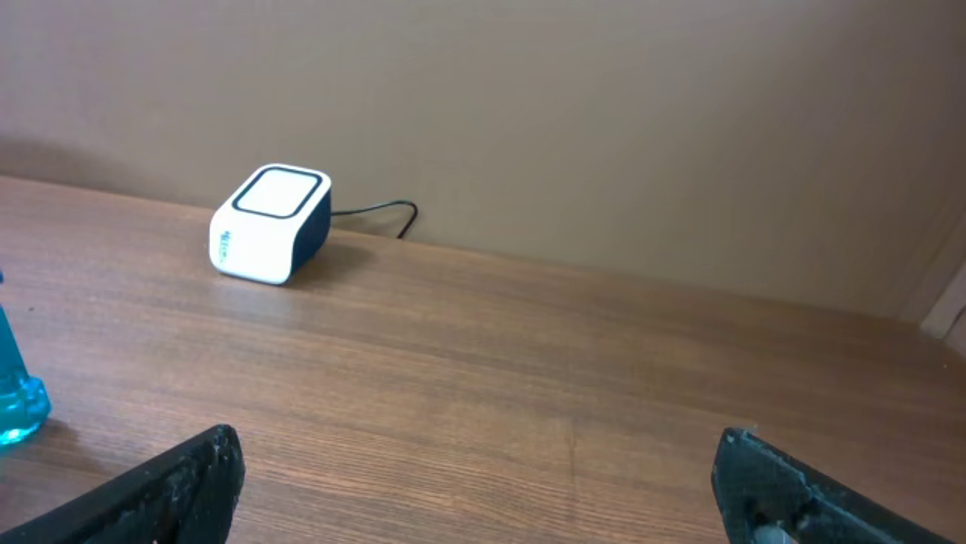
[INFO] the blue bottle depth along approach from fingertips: 6 in
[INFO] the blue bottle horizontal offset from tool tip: left by 10 in
